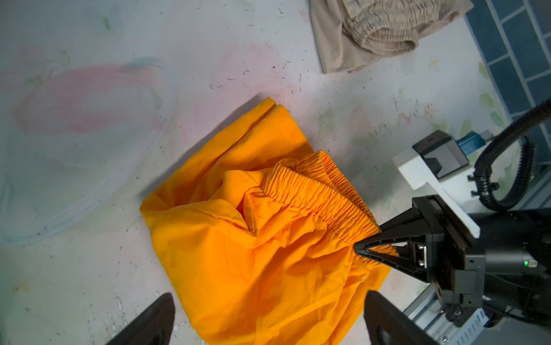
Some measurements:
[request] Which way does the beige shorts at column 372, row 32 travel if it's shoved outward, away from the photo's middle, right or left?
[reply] Right
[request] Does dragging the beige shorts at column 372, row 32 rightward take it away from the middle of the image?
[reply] Yes
